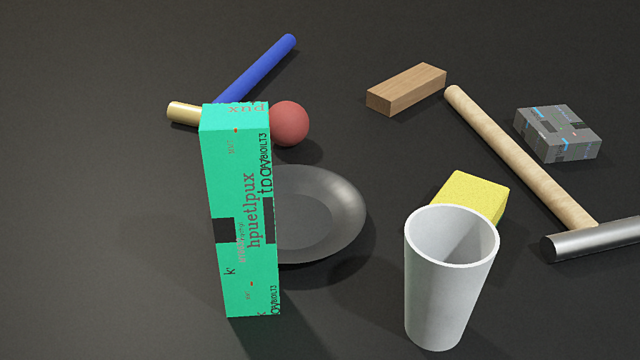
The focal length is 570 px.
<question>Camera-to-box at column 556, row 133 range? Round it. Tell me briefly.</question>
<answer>Its depth is about 69 centimeters.</answer>
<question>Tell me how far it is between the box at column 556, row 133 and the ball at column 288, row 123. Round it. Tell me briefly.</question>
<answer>I'd say 33 centimeters.</answer>
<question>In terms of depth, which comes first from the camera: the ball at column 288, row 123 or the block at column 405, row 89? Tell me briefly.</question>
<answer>The ball, by the look of it.</answer>
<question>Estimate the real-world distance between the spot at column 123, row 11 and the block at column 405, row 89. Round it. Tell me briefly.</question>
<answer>It comes to 61 centimeters.</answer>
